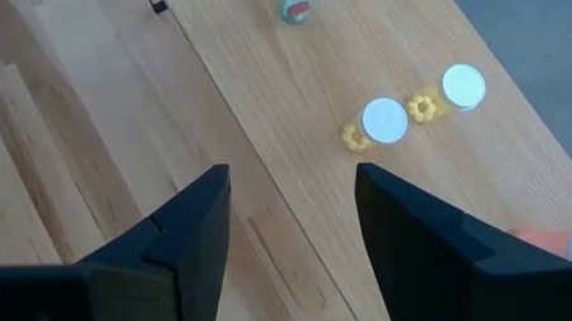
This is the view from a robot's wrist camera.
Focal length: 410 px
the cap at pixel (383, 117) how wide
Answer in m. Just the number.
0.027
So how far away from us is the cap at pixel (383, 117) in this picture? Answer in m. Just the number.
0.234
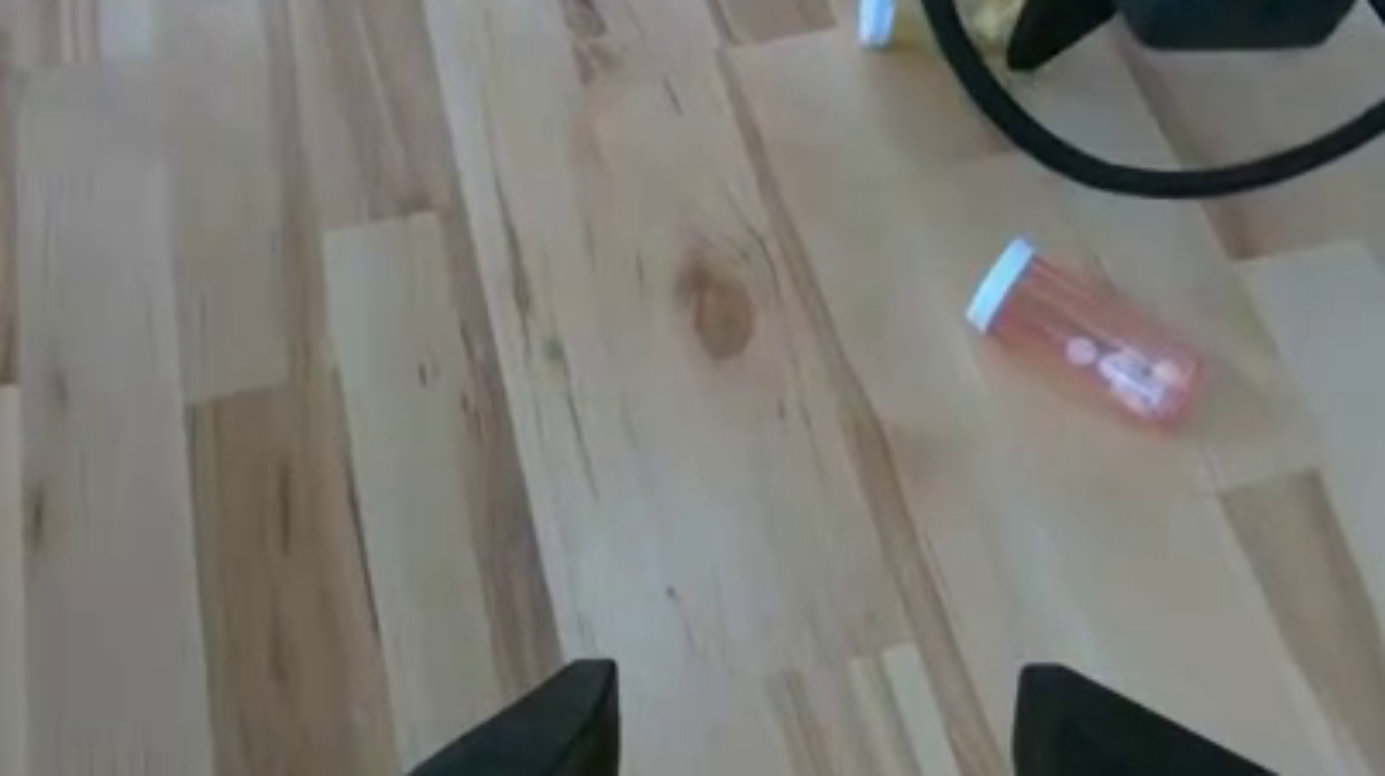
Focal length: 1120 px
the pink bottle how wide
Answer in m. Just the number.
0.030
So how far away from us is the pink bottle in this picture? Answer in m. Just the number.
0.315
